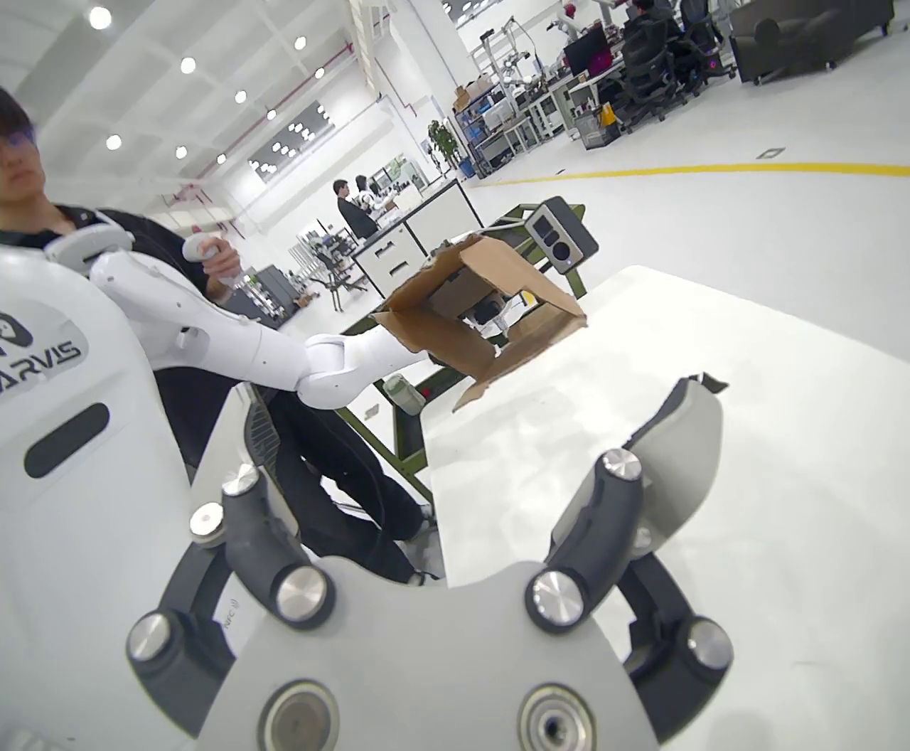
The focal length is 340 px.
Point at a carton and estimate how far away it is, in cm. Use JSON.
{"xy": [424, 311], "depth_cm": 26.9}
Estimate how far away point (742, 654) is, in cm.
24.8
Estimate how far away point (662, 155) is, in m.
2.773
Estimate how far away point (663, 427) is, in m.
0.085
